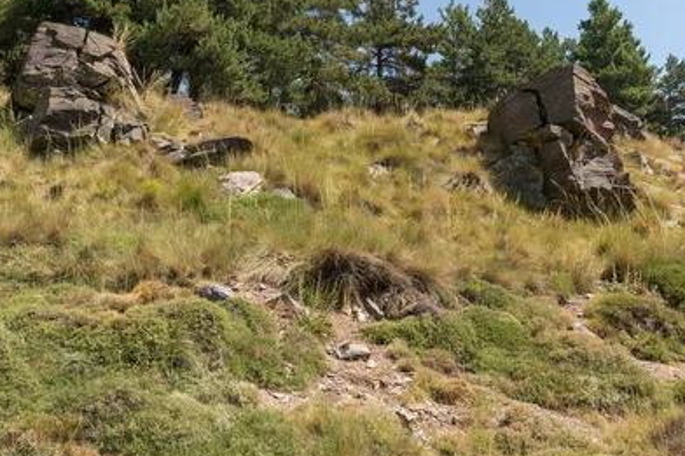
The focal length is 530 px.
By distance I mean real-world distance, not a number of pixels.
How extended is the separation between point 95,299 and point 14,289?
2.36ft

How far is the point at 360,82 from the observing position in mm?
19651

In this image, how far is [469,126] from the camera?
11630 mm

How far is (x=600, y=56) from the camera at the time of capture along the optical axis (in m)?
26.1

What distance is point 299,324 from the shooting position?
425cm

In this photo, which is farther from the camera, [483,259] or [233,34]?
[233,34]

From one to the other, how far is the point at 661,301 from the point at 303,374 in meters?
4.11

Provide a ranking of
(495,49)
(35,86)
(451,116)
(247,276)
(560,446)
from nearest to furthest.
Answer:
(560,446) < (247,276) < (35,86) < (451,116) < (495,49)

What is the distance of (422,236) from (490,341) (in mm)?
1887

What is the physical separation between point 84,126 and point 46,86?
1256mm

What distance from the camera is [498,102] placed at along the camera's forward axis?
1091 cm

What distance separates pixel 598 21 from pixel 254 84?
20640mm

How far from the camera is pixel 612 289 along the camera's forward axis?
6.01 m

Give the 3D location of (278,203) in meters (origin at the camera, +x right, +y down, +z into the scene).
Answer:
(-0.81, -0.32, 6.67)

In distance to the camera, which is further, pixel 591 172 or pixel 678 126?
pixel 678 126

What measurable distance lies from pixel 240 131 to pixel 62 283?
652 cm

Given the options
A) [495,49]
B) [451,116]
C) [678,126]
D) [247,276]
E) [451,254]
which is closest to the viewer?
[247,276]

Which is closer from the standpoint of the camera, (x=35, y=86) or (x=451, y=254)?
(x=451, y=254)

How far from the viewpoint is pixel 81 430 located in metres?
2.55

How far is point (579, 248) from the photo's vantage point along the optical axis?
665cm

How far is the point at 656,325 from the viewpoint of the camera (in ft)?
17.1

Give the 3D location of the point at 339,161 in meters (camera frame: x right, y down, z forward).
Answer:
(-0.06, -1.20, 9.46)

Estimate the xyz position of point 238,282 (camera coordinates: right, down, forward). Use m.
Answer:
(-0.91, 0.46, 4.64)
